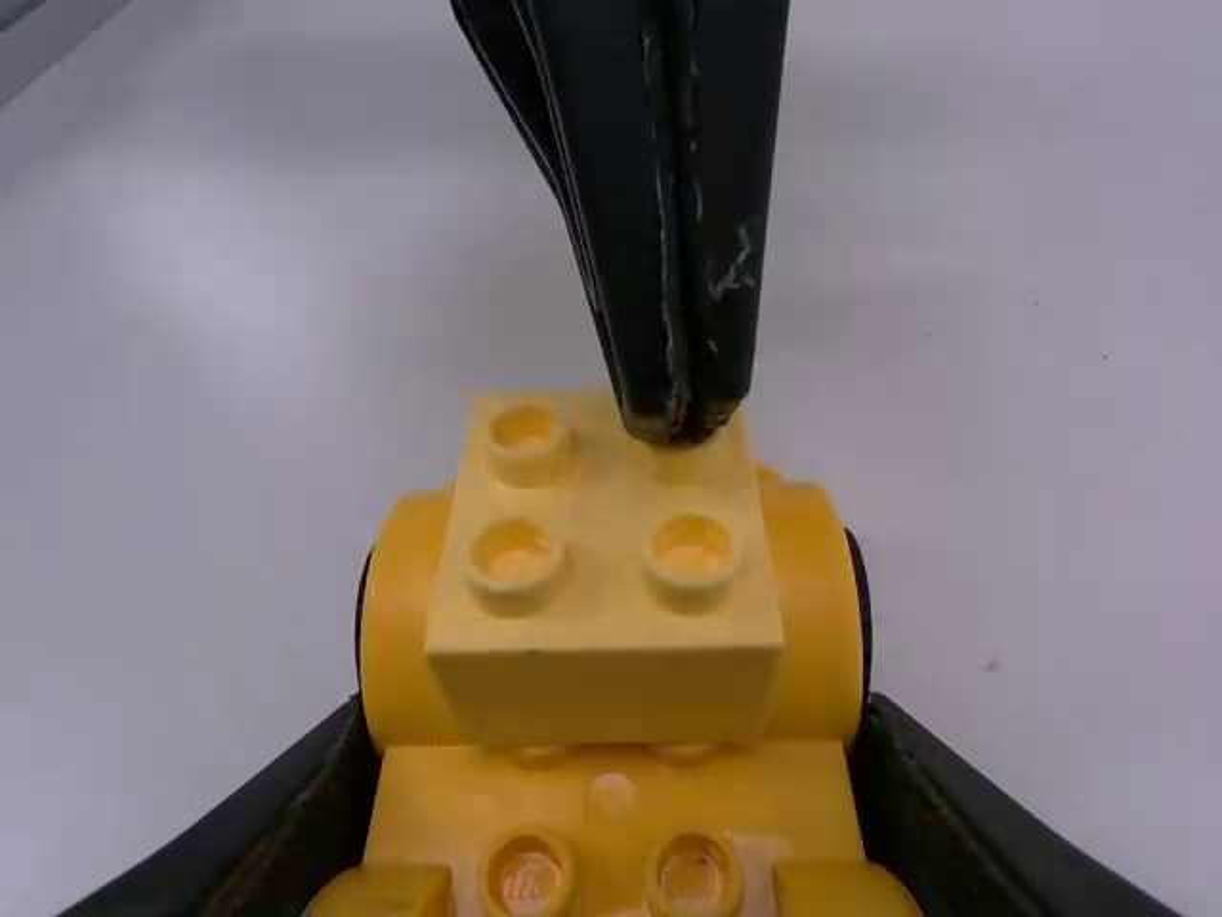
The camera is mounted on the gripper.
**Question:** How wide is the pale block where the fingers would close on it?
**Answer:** Close to 1.2 inches.

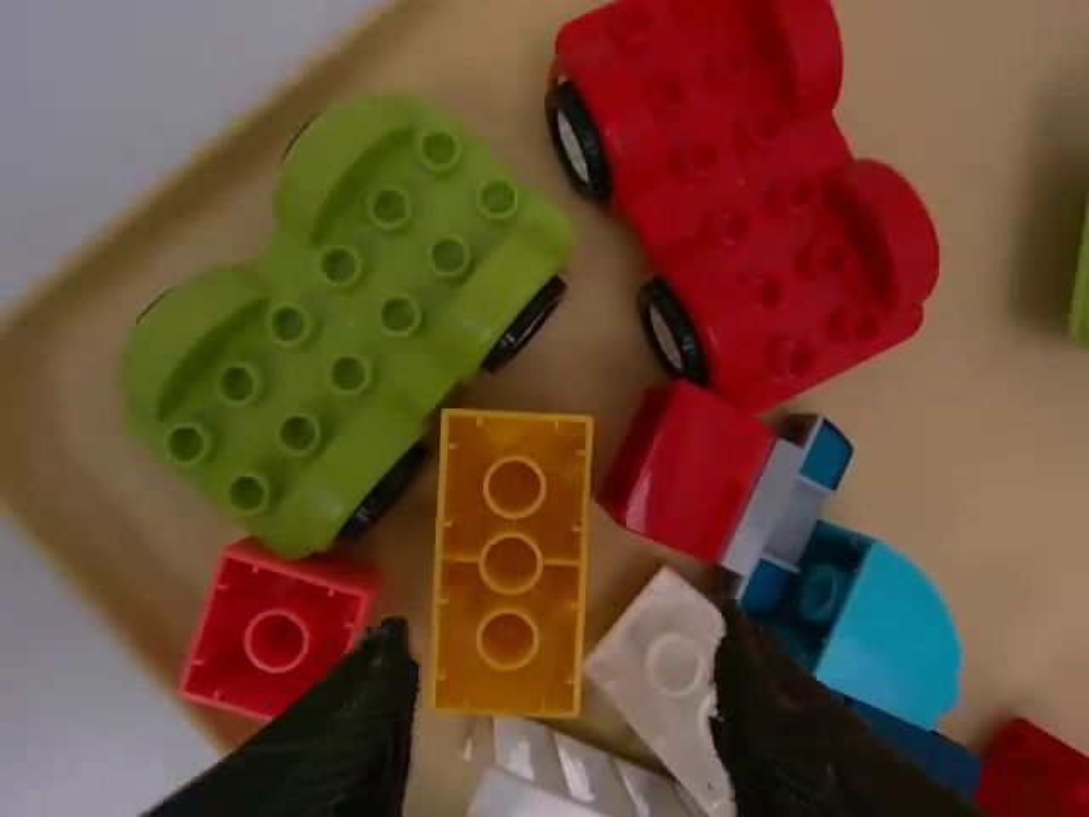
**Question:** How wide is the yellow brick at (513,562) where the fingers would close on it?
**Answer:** Close to 1.2 inches.

